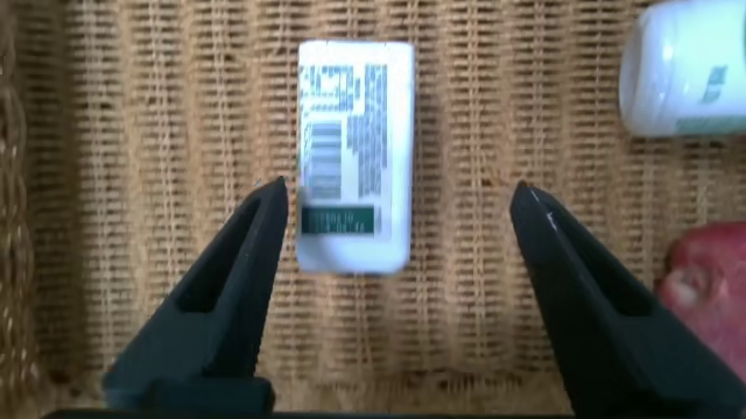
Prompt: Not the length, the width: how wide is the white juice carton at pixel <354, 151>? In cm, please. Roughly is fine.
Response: around 4 cm

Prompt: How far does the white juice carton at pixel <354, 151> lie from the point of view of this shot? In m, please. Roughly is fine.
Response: around 0.13 m

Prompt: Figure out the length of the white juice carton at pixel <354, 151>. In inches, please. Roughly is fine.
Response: around 3 in

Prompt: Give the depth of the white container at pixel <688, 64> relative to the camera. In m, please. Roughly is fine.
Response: around 0.13 m

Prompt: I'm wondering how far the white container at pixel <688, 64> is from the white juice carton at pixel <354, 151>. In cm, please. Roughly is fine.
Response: around 12 cm

